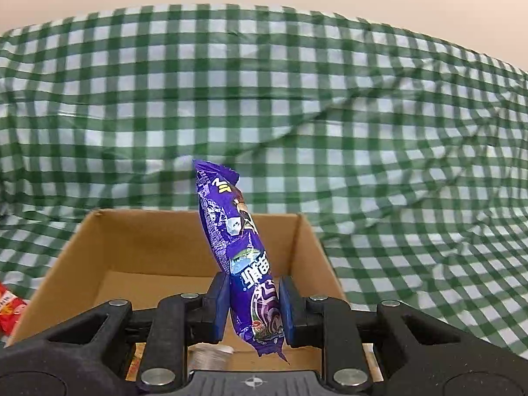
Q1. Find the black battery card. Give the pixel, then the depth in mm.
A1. Not in this picture.

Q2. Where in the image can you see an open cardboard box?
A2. (153, 245)

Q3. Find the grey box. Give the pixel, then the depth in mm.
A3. No grey box visible.

